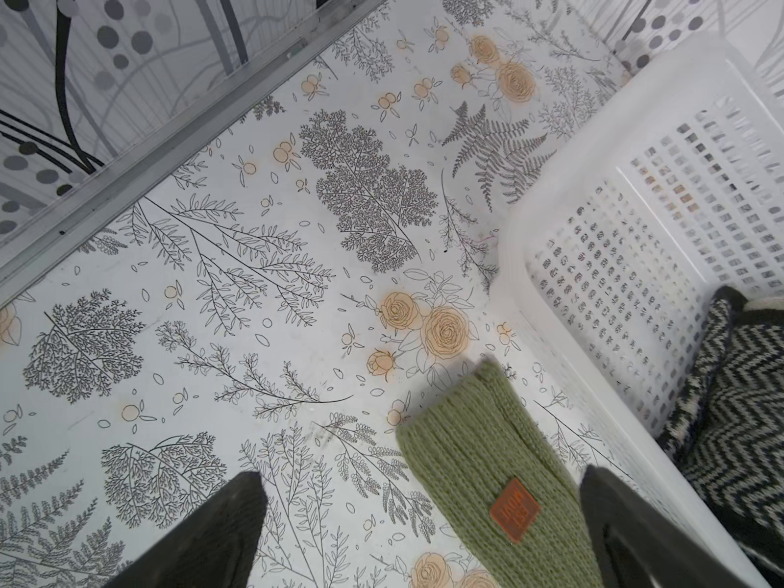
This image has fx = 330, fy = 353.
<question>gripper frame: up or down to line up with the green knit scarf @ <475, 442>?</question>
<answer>down</answer>
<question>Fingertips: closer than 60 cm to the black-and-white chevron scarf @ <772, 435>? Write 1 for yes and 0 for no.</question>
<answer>1</answer>
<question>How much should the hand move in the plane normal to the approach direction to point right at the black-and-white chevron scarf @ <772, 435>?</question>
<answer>9.9 in right, 3.9 in down</answer>
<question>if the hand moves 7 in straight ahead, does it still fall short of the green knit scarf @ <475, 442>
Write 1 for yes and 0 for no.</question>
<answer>0</answer>
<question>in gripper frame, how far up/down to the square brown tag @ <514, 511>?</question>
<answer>6.3 in down</answer>
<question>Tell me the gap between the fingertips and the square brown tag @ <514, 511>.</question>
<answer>7.8 in</answer>
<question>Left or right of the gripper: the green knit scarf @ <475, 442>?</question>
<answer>right</answer>
